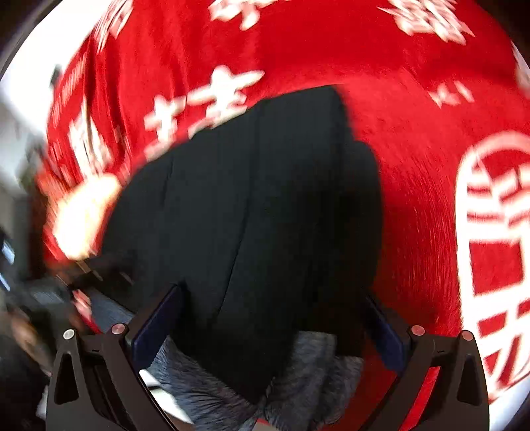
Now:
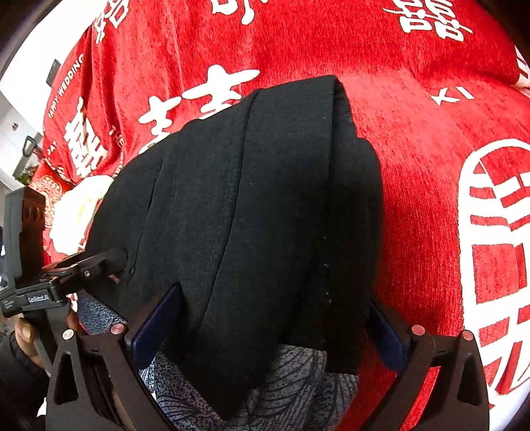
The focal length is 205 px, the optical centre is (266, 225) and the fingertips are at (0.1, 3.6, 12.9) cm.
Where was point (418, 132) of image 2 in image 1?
[417, 133]
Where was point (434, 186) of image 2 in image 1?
[432, 185]
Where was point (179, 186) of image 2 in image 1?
[189, 191]
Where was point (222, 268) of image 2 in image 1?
[236, 266]
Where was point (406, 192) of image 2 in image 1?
[405, 191]
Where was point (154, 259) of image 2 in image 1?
[165, 259]
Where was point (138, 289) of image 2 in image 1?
[149, 287]
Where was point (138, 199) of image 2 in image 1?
[149, 203]
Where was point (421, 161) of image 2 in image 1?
[419, 161]
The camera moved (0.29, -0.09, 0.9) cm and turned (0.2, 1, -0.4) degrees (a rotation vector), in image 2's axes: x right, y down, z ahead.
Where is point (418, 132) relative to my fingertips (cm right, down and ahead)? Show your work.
In image 1: (417, 133)
Lens distortion: too large to triangulate
Depth by eye ≈ 14.6 cm
Right of the camera ≈ 15.0 cm
Down from the camera ≈ -9.2 cm
Offset = (right, down, depth) − fingertips = (15.0, -9.2, 14.6) − (0.1, 3.6, 12.9) = (14.9, -12.8, 1.7) cm
Would the fingertips close on that exact spot? no
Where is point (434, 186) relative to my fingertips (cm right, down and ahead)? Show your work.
In image 1: (432, 185)
Lens distortion: too large to triangulate
Depth by eye ≈ 11.5 cm
Right of the camera ≈ 12.8 cm
Down from the camera ≈ -3.0 cm
Offset = (right, down, depth) − fingertips = (12.8, -3.0, 11.5) − (0.1, 3.6, 12.9) = (12.7, -6.6, -1.4) cm
Would the fingertips close on that exact spot? no
